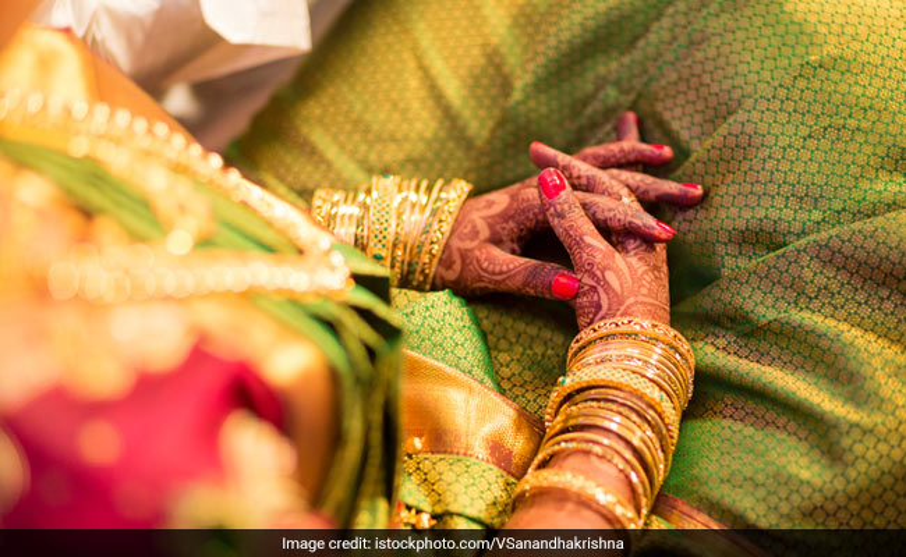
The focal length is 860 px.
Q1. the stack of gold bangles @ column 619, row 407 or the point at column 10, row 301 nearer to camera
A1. That would be the point at column 10, row 301.

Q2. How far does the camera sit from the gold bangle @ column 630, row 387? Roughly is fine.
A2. Close to 18 inches.

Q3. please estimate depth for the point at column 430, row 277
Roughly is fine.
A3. Maybe 23 inches.

